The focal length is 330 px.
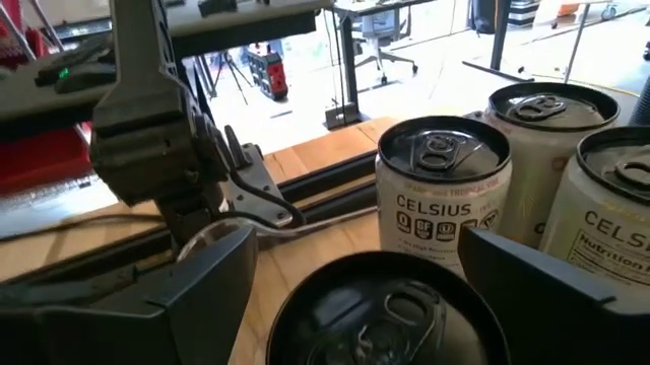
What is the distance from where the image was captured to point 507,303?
82 mm

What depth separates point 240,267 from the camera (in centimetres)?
9.0

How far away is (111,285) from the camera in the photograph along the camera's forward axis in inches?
11.24

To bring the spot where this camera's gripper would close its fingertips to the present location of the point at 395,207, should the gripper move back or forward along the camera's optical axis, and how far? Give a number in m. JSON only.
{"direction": "forward", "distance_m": 0.093}

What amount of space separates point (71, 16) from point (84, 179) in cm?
110.6

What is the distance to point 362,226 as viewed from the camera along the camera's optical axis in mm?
334

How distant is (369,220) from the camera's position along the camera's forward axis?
1.116ft

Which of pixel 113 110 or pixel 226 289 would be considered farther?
pixel 113 110

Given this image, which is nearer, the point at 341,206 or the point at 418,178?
the point at 418,178

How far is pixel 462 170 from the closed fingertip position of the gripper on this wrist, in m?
0.099

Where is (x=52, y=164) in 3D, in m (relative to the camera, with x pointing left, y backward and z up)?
(1.411, -1.648, 0.091)

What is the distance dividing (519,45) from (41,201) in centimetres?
401.3

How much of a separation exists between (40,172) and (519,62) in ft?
11.556

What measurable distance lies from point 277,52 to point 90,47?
2053mm

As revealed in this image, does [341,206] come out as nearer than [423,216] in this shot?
No

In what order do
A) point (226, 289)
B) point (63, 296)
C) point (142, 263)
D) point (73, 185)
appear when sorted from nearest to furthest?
point (226, 289), point (63, 296), point (142, 263), point (73, 185)

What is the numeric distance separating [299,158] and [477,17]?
3943 millimetres

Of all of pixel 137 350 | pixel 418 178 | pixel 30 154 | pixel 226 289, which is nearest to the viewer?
pixel 137 350

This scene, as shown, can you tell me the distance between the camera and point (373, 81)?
2994mm

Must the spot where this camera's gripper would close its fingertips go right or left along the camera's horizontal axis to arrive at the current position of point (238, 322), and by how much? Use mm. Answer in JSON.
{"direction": "left", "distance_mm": 36}

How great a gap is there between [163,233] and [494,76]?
10.103ft

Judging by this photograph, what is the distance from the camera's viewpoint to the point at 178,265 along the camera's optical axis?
0.252 feet

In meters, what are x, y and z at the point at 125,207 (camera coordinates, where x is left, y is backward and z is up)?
(0.261, -0.414, -0.031)

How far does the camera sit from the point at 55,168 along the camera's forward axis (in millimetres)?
1657

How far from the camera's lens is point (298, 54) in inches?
122.00

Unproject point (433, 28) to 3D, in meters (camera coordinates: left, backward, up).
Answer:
(-1.093, -3.545, 1.665)

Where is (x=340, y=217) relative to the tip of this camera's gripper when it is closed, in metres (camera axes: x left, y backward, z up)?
(0.001, -0.235, -0.018)
